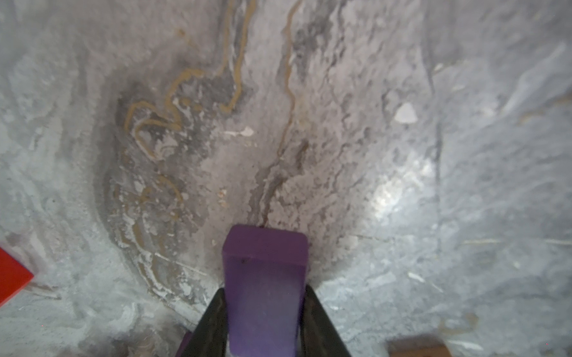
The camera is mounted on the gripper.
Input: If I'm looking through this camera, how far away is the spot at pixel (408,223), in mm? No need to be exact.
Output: 79
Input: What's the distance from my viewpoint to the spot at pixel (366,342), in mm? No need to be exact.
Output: 108
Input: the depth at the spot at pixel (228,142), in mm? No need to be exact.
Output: 73
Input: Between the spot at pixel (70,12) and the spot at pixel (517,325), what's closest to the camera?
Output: spot at pixel (70,12)
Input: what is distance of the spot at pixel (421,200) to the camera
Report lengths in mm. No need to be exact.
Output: 75
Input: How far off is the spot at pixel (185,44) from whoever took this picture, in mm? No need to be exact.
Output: 62
